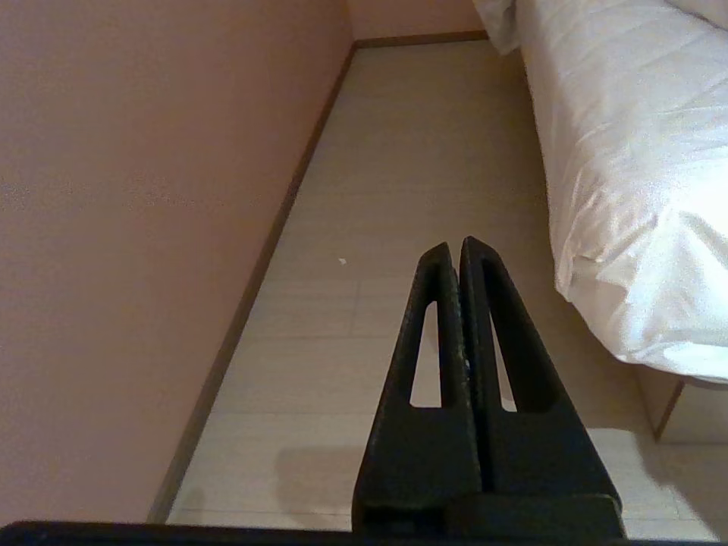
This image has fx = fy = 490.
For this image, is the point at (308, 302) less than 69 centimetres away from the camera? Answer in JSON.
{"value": false}
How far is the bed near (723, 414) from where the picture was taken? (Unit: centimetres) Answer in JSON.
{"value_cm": 74.7}
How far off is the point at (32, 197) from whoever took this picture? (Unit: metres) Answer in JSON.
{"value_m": 0.682}
